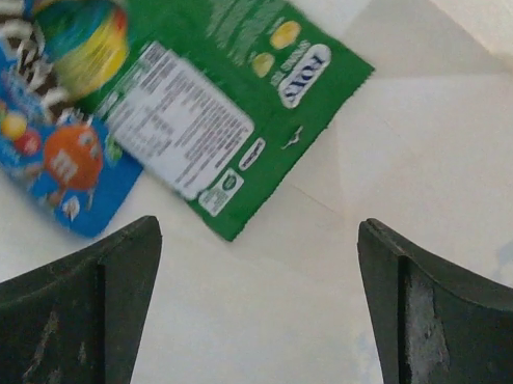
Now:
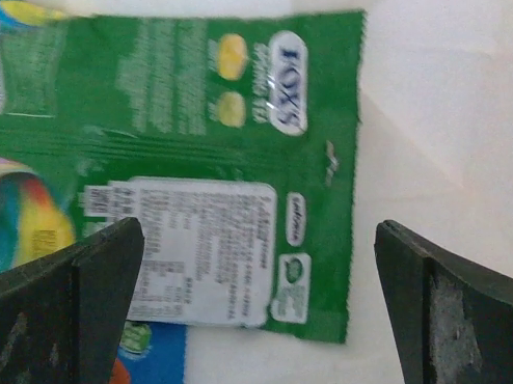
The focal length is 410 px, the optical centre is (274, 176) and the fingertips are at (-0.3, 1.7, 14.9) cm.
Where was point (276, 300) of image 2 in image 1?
[207, 192]
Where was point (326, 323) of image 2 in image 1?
[228, 225]
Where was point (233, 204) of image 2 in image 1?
[226, 118]
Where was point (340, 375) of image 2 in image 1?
[220, 258]
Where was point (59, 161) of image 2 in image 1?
[146, 14]
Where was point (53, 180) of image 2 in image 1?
[135, 22]
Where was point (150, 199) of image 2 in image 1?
[181, 79]
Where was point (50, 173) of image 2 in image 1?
[135, 17]
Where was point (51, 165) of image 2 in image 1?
[139, 12]
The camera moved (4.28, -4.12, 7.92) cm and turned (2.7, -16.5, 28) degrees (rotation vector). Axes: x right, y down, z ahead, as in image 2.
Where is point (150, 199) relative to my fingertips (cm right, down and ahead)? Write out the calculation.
In image 1: (181, 79)
Lens distortion: small
With the camera's turn undone = (181, 79) rotated by (-2.7, 16.5, -28) degrees = (268, 126)
Shift in x = 268 - 150 = 118 px
Pixels from centre = 268 - 274 = -6 px
Depth = (focal length * move right - pixels from centre * move ahead) / shift = (410 * 4.28 - (-6) * 7.92) / 118 = (1754.8 - (-47.52)) / 118 = 1802.32 / 118 = 15.3 cm
Right of the camera = (x - centre x) * depth / focal length = (150 - 274) * 15.3 / 410 = -4.6 cm
Down from the camera = (y - centre y) * depth / focal length = (199 - 176) * 15.3 / 410 = 0.9 cm
Offset = (right, down, depth) - fingertips = (-4.6, 0.9, 15.3) - (-0.3, 1.7, 14.9) = (-4.3, -0.8, 0.4) cm
Between the fingers? maybe
